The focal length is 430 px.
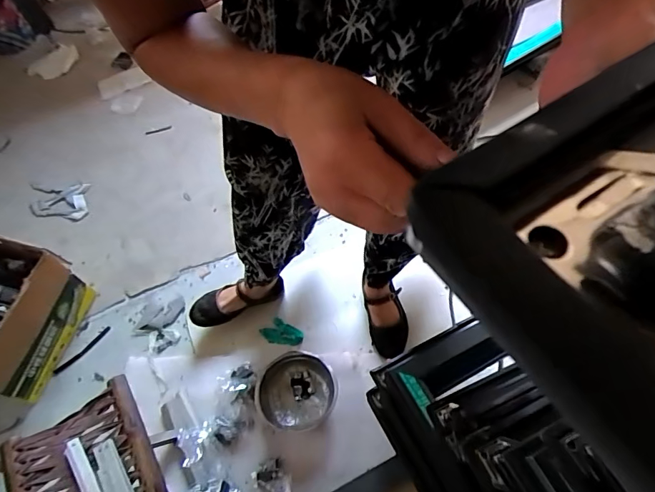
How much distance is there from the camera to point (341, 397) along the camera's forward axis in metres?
1.004

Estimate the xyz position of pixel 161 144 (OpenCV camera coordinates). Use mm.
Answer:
(-567, -349, 1489)

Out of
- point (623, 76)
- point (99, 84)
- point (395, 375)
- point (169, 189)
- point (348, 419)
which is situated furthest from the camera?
point (99, 84)

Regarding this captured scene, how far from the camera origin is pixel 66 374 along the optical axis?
106.1 cm

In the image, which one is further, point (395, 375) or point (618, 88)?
point (395, 375)

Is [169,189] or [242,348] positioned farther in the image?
[169,189]

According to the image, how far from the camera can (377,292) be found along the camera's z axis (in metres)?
1.084

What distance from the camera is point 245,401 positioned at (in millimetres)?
1022

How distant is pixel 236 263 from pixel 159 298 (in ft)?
0.757

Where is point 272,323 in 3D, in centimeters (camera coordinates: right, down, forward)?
(-14.5, 20.6, 115.2)

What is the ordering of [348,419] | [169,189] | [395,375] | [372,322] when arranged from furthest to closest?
[169,189]
[372,322]
[348,419]
[395,375]

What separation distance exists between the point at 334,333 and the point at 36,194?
107.9 centimetres

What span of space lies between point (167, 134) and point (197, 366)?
0.831 m

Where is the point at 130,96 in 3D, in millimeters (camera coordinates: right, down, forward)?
(-736, -560, 1624)

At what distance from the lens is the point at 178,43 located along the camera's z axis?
0.357m

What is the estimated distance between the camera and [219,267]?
125.4 cm

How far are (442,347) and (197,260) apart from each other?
768mm

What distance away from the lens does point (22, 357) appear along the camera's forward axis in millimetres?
988

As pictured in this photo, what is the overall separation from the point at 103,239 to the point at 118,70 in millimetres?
780

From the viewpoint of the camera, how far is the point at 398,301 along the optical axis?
1.127m

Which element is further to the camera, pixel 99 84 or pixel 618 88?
pixel 99 84

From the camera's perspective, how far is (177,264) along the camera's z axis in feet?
4.139

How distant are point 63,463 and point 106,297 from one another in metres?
0.535
